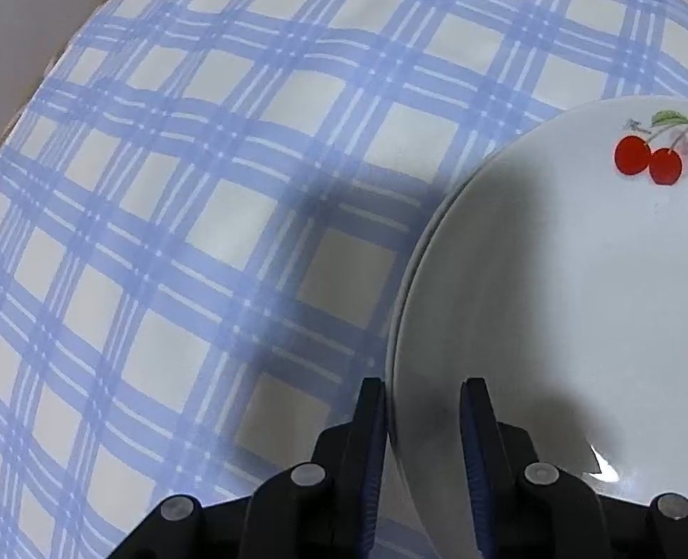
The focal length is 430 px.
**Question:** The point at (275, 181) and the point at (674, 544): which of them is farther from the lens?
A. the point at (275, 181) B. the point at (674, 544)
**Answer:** A

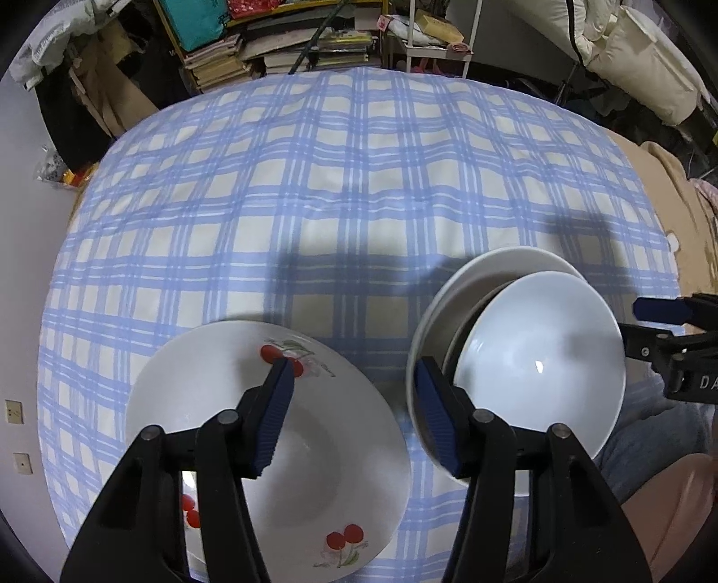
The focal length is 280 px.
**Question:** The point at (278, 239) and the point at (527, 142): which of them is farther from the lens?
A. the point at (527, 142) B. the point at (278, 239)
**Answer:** A

